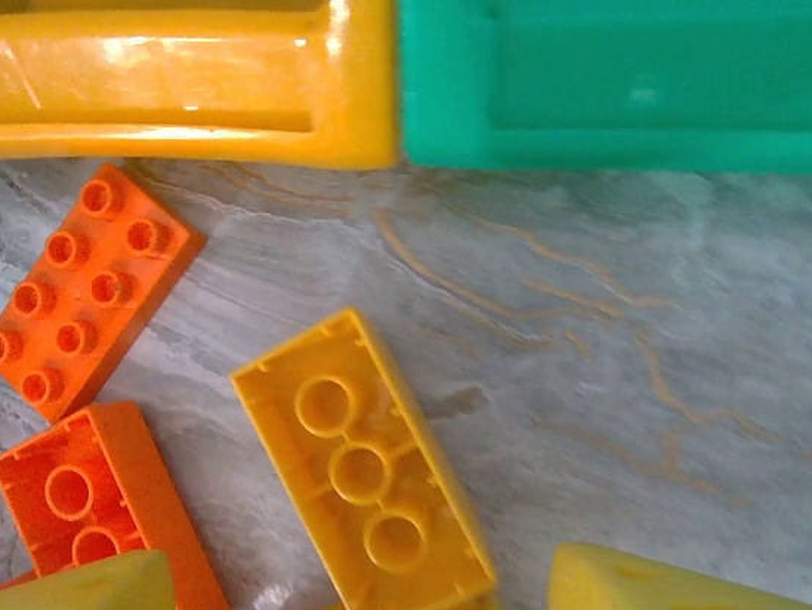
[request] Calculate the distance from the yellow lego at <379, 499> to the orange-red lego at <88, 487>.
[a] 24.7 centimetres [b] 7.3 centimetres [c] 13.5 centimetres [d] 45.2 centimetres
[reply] [b] 7.3 centimetres
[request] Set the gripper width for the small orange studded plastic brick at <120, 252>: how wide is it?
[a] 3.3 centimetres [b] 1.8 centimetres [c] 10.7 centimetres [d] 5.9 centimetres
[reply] [a] 3.3 centimetres
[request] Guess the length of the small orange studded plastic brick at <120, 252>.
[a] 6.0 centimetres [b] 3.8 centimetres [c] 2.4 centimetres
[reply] [a] 6.0 centimetres
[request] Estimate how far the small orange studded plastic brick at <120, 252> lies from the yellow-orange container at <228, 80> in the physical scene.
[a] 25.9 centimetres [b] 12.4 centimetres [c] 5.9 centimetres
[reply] [c] 5.9 centimetres
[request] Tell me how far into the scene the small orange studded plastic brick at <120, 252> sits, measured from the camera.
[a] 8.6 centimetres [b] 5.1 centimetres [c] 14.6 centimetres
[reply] [c] 14.6 centimetres
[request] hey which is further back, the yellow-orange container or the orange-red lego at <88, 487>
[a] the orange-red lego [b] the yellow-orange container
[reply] [a] the orange-red lego
